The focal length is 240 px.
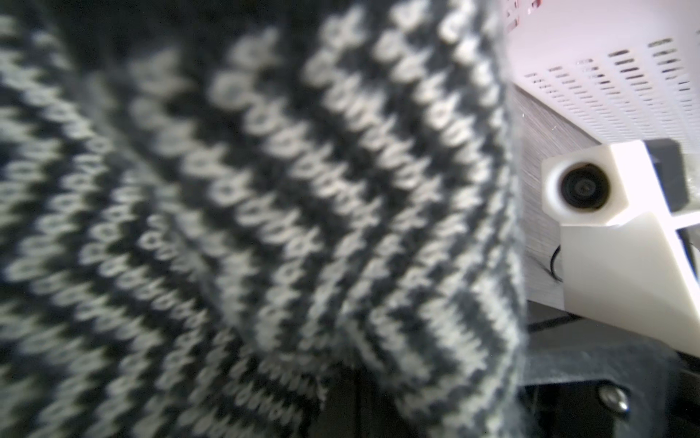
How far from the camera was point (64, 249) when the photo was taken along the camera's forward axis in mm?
57

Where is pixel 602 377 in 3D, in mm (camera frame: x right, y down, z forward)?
(85, 53, 83)

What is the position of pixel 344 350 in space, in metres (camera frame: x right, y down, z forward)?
(-0.002, 0.035, 0.066)

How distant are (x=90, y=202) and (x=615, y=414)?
169mm

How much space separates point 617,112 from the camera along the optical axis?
0.638ft

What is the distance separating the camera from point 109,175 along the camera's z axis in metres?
0.062

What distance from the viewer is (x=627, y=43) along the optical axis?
124mm

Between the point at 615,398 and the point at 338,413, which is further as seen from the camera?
the point at 615,398

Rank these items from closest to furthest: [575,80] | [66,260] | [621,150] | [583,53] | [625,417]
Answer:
[66,260] → [625,417] → [621,150] → [583,53] → [575,80]

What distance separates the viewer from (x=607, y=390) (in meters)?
0.085

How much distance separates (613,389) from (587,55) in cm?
15.5

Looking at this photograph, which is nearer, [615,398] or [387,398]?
[387,398]

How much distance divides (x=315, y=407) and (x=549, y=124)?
25.9 cm

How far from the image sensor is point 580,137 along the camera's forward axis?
0.817 feet

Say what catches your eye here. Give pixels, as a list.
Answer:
- scarf (302,190)

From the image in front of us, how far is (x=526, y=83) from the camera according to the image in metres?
0.178

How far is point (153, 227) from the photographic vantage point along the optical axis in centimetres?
6.6
